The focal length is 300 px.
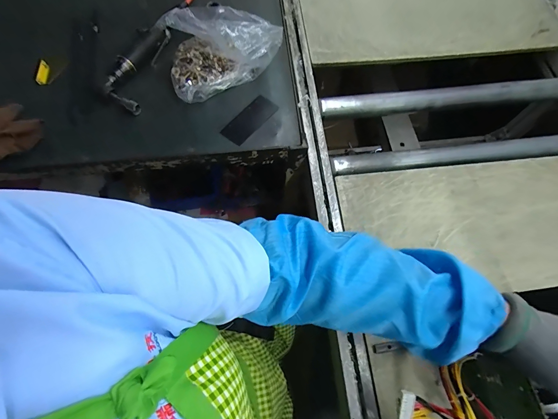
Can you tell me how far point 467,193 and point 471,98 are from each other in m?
0.249

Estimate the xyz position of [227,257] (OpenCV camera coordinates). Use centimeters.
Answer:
(-4.1, 3.8, 23.6)

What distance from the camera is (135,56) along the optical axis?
1.993 feet

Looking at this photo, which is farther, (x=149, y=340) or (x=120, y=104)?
(x=120, y=104)

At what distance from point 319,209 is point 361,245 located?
0.229 metres

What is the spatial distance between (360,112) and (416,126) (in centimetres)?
57.3

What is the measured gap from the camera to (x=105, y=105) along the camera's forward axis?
0.575m

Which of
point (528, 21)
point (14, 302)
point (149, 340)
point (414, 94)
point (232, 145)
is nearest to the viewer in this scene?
point (14, 302)

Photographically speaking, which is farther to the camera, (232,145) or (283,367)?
(283,367)

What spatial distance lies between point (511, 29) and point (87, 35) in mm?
974

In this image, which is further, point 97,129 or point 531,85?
point 531,85

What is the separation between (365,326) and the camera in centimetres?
30.9

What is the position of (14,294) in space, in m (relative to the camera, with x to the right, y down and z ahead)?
(-0.119, 0.038, 0.133)

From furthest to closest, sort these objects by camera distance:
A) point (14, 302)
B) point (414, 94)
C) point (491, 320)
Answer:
point (414, 94) → point (491, 320) → point (14, 302)

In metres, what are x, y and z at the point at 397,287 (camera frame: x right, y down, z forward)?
(0.112, 0.073, 0.279)

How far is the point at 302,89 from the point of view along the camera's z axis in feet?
2.058

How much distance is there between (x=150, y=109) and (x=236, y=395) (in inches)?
21.67

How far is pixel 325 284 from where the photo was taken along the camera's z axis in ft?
0.960

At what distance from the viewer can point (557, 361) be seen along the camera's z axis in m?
0.255

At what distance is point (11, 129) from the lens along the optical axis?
0.552 meters

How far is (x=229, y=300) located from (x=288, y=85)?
20.09 inches

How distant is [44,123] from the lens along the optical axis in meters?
0.568

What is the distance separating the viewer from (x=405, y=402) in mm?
344
